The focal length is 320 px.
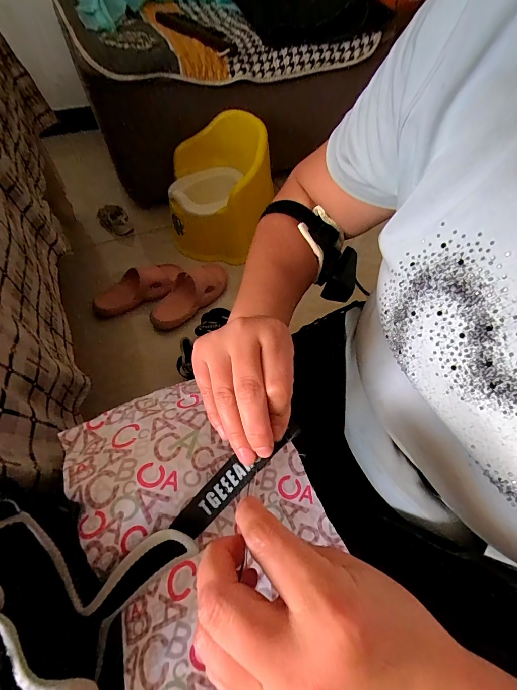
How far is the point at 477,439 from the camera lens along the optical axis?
0.630 feet

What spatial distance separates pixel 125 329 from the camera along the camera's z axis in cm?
82.1

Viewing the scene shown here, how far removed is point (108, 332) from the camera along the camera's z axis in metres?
0.817

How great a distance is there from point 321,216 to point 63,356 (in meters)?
0.421

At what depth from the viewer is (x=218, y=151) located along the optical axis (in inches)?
40.71

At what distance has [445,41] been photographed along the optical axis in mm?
176

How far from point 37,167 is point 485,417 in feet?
2.903

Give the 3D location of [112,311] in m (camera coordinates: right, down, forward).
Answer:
(-0.390, -0.088, 0.843)

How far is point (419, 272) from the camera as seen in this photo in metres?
0.205

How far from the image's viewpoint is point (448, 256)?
19.1 cm

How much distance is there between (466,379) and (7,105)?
2.861ft

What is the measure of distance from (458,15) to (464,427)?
0.232 m

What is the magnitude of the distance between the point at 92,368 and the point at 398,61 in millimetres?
750

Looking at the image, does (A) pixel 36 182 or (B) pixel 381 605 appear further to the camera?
(A) pixel 36 182

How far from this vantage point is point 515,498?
0.610ft

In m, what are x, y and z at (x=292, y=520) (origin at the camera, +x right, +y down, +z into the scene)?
(0.026, 0.135, 0.243)

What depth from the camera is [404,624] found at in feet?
0.441

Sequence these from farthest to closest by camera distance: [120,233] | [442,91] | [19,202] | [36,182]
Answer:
[120,233] → [36,182] → [19,202] → [442,91]

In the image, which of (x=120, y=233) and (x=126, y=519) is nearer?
(x=126, y=519)

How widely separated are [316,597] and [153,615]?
0.480 feet

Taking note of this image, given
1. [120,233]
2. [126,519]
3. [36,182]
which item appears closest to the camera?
[126,519]

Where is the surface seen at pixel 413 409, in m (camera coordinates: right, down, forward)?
(0.114, 0.047, 0.231)

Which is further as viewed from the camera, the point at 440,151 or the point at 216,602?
the point at 440,151
